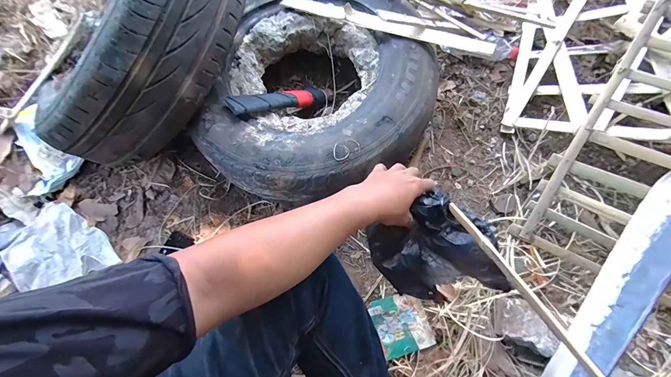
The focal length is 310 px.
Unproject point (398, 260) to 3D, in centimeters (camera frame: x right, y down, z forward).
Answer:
(9.8, 11.3, 48.5)

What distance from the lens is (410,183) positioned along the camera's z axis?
422mm

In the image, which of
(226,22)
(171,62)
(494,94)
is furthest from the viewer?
(494,94)

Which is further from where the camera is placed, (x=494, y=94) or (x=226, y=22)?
(x=494, y=94)

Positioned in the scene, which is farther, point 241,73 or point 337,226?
point 241,73

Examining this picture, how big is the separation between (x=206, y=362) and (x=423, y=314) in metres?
0.465

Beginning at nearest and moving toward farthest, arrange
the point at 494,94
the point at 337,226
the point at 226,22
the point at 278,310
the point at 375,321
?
the point at 337,226 → the point at 278,310 → the point at 226,22 → the point at 375,321 → the point at 494,94

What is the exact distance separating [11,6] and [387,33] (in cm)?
124.1

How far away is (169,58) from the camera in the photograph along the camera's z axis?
0.528m

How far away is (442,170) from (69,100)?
769mm

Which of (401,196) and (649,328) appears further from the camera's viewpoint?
(649,328)

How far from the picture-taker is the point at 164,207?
78.7cm

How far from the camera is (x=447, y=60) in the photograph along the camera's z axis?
0.894 m

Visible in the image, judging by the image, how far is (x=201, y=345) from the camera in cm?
37.6

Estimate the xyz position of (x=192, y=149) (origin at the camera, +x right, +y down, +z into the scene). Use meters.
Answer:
(-0.383, -0.105, 0.833)

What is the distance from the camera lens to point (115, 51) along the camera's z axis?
490mm

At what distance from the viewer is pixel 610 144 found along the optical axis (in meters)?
0.618

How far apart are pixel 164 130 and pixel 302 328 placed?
1.526 ft

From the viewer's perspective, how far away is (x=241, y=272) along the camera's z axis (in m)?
0.303

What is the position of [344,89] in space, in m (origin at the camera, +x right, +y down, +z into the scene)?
(0.025, -0.276, 0.869)

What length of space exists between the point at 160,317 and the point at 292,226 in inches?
5.55

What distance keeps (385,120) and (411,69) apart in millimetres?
132

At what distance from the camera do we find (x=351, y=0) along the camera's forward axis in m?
0.738
